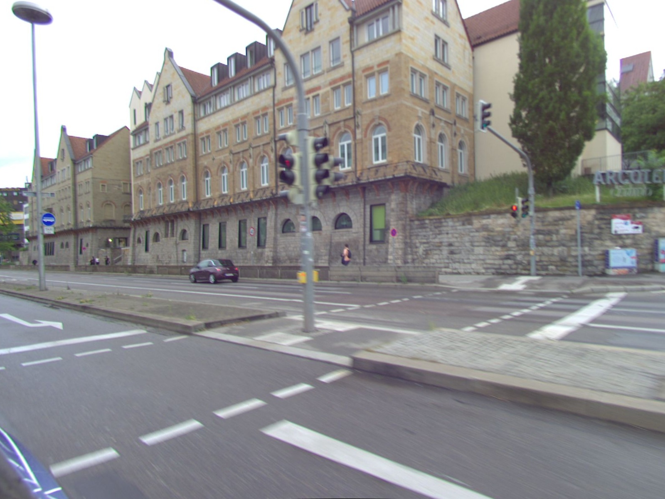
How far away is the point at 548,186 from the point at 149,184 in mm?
39553

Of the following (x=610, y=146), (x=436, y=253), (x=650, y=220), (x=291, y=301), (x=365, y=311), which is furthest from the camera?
(x=610, y=146)

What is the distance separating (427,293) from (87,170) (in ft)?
201

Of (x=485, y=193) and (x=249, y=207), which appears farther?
(x=249, y=207)

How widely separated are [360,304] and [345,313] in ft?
7.59

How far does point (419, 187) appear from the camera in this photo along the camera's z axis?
24.8m

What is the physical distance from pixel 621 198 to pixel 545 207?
3.23 meters

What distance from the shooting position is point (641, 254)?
689 inches

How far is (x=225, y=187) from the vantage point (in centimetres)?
3716

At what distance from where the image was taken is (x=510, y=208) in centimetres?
1954

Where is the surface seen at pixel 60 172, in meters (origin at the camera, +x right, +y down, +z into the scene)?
(-43.77, -11.98, 68.44)

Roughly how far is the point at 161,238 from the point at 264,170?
55.8 feet

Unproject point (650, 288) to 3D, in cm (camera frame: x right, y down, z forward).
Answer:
(1080, 129, 1368)

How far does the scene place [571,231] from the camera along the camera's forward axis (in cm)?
1780

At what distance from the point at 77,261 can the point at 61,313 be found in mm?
60572

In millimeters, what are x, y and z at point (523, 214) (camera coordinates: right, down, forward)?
(8028, -1426, 17168)

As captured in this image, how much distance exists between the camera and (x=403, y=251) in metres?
23.4

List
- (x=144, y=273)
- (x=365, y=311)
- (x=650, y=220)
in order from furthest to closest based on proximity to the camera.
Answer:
(x=144, y=273) → (x=650, y=220) → (x=365, y=311)

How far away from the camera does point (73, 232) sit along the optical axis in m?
64.4

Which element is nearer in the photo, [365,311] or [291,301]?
[365,311]

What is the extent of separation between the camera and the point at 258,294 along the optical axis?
17273mm

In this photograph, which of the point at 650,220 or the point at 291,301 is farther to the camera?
the point at 650,220

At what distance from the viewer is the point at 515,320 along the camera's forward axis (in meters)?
8.67
